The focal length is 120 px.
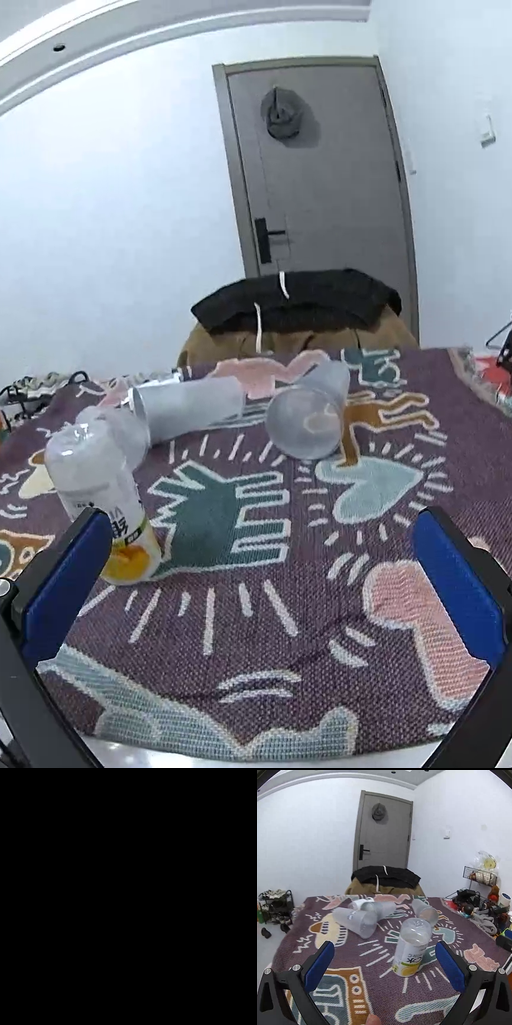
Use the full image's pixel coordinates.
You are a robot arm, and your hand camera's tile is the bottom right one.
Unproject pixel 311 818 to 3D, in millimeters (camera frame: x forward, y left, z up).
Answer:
(1252, 1071, 1194)

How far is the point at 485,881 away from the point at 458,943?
23.93 inches

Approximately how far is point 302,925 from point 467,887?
121.0 cm

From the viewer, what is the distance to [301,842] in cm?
134.4

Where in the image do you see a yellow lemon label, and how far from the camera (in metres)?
[411,947], 0.201 metres

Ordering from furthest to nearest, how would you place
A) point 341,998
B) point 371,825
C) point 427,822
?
point 371,825 > point 427,822 > point 341,998

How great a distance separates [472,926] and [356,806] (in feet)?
6.492

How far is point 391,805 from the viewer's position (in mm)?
1546

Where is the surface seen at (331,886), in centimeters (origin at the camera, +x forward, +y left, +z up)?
(174.1, 81.6, 17.5)

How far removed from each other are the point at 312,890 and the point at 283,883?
557 mm

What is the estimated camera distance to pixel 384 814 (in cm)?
149.9

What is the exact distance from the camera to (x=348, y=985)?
197 millimetres

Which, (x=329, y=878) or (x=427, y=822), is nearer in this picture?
(x=427, y=822)

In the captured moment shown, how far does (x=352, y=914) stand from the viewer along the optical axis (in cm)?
35.6

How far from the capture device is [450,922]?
50.0 cm

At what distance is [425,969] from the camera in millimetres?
253

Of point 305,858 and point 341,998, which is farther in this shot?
point 305,858

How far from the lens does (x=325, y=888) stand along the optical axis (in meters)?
1.713
